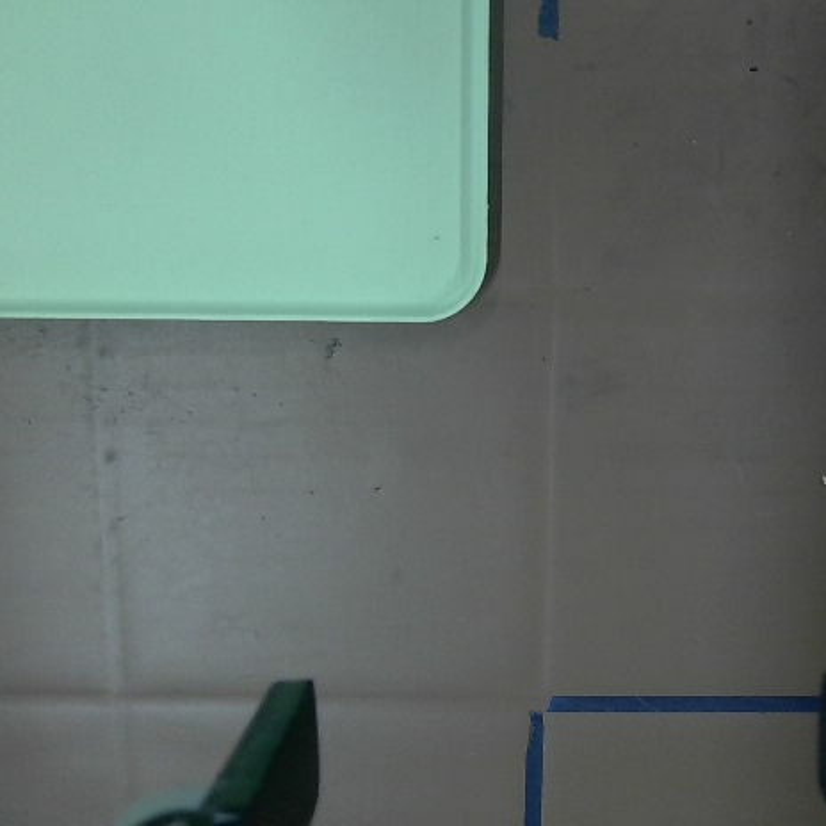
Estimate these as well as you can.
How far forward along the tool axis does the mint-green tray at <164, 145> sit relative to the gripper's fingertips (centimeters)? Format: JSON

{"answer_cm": 28.8}

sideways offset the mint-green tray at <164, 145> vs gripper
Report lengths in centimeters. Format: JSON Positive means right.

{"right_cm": -19.1}

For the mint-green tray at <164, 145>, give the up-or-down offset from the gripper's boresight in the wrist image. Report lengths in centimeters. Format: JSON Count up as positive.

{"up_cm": 16.3}

